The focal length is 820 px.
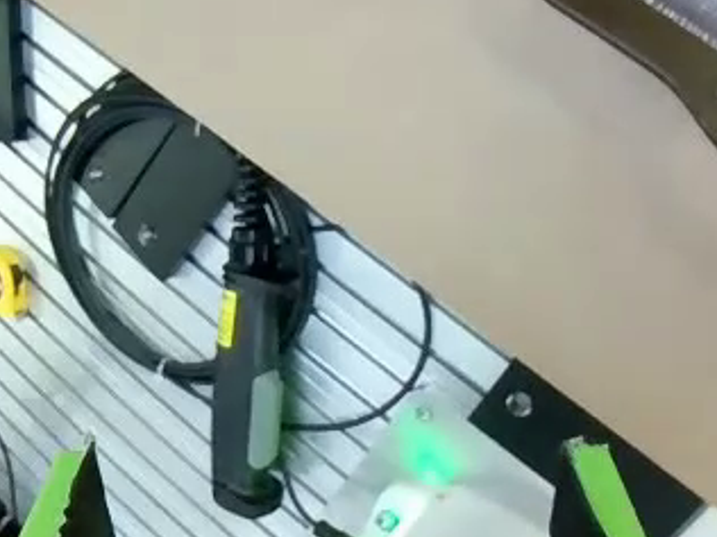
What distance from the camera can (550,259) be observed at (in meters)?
0.333

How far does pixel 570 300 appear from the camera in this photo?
0.333 metres

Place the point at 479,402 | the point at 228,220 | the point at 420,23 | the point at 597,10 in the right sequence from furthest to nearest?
the point at 228,220
the point at 479,402
the point at 420,23
the point at 597,10

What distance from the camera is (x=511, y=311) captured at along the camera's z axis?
0.345 meters

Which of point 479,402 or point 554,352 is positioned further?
point 479,402

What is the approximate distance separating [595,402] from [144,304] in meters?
0.384

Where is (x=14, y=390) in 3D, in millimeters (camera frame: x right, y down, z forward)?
(-314, 115, 704)

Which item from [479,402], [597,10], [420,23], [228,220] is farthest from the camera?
[228,220]

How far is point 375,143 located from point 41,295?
421mm

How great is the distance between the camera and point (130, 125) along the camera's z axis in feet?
1.850

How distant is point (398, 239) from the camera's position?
1.173ft

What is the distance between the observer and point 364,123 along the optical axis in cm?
35.1

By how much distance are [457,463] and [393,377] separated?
0.071 m

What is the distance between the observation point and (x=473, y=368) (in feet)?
1.682

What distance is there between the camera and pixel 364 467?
0.549 m

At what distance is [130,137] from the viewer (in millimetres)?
566

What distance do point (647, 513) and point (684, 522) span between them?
2.4 cm

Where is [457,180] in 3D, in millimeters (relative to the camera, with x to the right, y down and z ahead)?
(41, -37, 341)

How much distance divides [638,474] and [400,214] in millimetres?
239

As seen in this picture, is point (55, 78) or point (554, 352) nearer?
point (554, 352)

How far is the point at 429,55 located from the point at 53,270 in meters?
0.433

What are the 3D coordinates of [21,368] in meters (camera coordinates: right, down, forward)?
(-0.302, 0.092, 0.694)

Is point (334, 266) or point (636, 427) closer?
point (636, 427)
